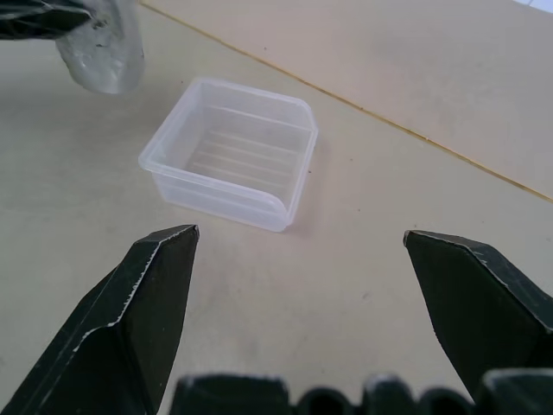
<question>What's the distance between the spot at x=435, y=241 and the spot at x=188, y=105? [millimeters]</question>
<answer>243</answer>
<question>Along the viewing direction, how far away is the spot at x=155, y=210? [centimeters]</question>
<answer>24.7</answer>
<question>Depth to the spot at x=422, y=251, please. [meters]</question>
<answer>0.092</answer>
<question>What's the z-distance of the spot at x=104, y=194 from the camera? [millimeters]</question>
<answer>249</answer>
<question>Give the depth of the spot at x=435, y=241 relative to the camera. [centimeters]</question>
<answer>8.5</answer>
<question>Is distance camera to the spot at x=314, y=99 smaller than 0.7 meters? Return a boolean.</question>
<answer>True</answer>
